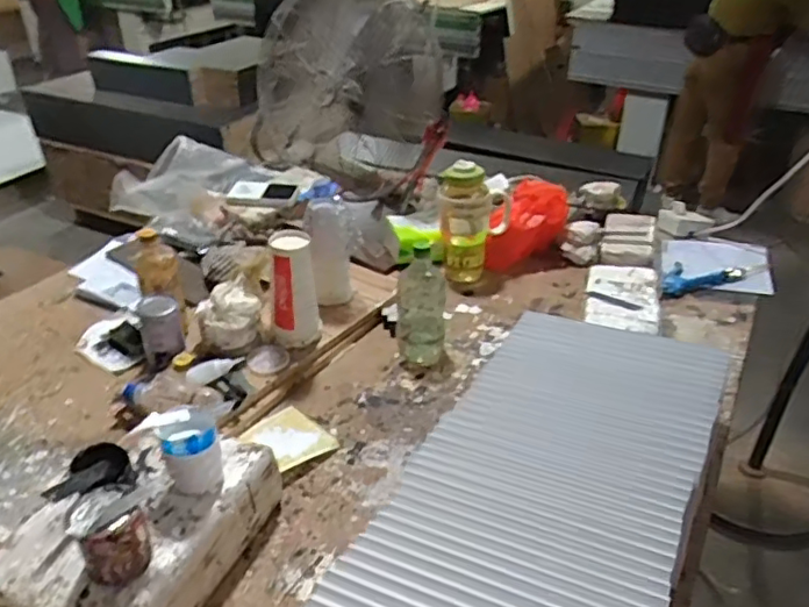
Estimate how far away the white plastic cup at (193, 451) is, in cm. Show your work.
Edge pixels: (188, 408), (210, 491)
True span ~ 9.7 cm
Apparent span = sqrt((210 - 188)**2 + (491 - 408)**2) = 86 px
Focal length ~ 680 px
Distance = focal length * true span / apparent span = 680 * 9.7 / 86 = 76.7 cm
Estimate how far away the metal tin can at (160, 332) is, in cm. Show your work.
Edge pixels: (147, 296), (162, 367)
True span ~ 11.4 cm
Apparent span = sqrt((162 - 147)**2 + (367 - 296)**2) = 73 px
Distance = focal length * true span / apparent span = 680 * 11.4 / 73 = 106.2 cm
